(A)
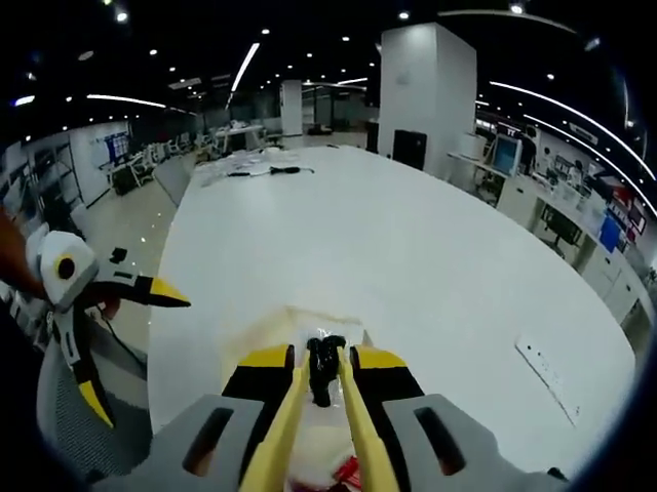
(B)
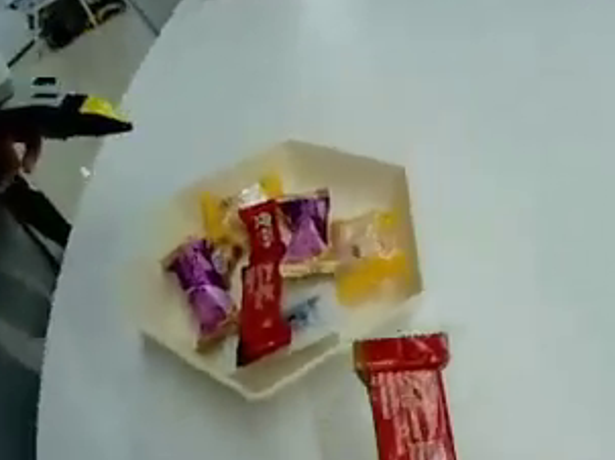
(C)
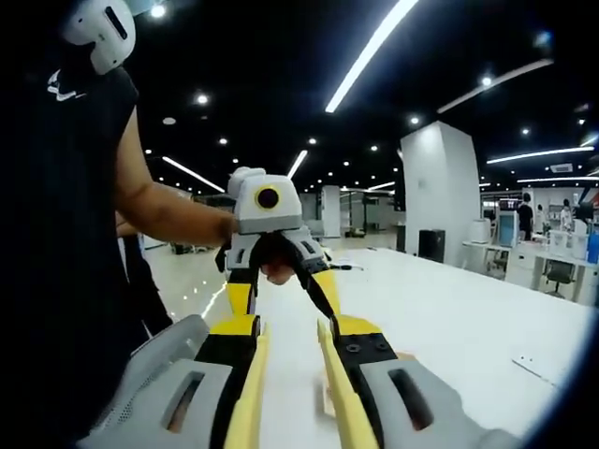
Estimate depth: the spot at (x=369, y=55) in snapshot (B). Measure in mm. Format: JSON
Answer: {"estimate_mm": 540}
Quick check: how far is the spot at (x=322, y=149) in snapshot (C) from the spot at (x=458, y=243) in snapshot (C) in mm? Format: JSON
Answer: {"estimate_mm": 3455}
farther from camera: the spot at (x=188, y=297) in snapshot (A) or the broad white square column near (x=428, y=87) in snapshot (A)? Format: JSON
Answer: {"estimate": "broad white square column near (x=428, y=87) in snapshot (A)"}
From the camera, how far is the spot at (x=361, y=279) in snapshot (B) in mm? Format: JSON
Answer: {"estimate_mm": 275}
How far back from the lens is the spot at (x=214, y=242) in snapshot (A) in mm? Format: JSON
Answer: {"estimate_mm": 496}
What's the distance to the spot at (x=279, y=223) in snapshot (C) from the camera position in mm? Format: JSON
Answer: {"estimate_mm": 228}
